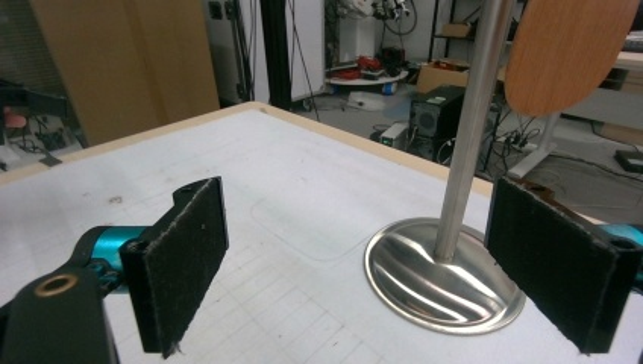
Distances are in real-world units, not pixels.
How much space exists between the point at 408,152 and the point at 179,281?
6.139ft

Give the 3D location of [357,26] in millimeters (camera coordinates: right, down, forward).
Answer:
(321, -1382, 2933)

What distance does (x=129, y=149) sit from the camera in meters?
0.574

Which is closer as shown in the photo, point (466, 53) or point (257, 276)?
point (257, 276)

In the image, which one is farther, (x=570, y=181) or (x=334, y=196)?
(x=570, y=181)

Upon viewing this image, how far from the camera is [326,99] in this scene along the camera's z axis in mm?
2973

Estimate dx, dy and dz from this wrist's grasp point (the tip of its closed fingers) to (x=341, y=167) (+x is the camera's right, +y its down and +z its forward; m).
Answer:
(0.022, -0.027, 0.384)

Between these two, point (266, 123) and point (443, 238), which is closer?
point (443, 238)

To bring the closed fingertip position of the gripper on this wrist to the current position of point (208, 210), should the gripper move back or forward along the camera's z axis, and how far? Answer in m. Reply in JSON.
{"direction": "back", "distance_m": 0.026}

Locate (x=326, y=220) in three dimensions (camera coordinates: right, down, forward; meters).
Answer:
(0.007, 0.046, 0.389)

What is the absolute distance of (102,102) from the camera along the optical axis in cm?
169.8

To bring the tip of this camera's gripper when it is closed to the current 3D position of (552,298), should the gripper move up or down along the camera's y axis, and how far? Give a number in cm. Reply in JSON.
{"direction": "down", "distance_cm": 1.9}

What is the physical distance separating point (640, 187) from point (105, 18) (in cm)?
269.8

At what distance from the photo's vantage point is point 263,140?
593mm

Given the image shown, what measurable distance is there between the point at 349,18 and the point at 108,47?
6.554 ft

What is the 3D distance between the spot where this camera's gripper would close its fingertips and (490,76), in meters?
0.166

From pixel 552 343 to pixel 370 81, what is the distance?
2847 mm

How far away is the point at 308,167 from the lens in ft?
1.639

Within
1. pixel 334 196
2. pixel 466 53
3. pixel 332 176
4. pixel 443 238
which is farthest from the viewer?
pixel 466 53

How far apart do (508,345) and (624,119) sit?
5.966 ft

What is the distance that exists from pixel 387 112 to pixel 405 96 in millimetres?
457

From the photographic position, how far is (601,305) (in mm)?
60

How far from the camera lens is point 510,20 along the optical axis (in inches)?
7.98

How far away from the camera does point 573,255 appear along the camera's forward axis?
0.066 meters

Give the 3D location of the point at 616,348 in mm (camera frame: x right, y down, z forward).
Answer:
(221, 125, 246)

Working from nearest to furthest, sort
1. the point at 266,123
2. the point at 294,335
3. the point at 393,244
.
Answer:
the point at 294,335 → the point at 393,244 → the point at 266,123

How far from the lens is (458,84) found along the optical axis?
237.2cm
